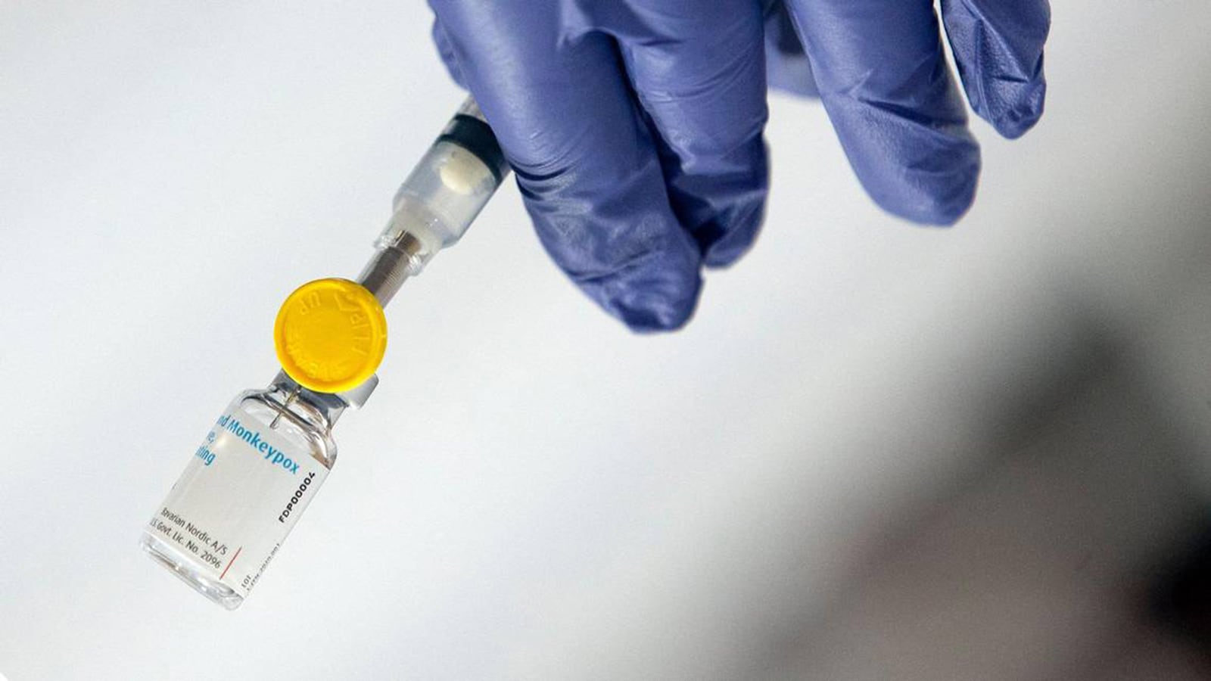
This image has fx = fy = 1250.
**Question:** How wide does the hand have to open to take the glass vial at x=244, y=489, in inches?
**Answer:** Roughly 0.6 inches

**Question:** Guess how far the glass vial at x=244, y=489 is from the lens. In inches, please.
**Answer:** Roughly 6.7 inches

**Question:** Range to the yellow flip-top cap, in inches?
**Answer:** Roughly 6.4 inches

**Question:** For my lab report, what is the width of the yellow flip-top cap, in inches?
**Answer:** Roughly 0.6 inches

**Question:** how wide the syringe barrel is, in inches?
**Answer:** Roughly 0.4 inches

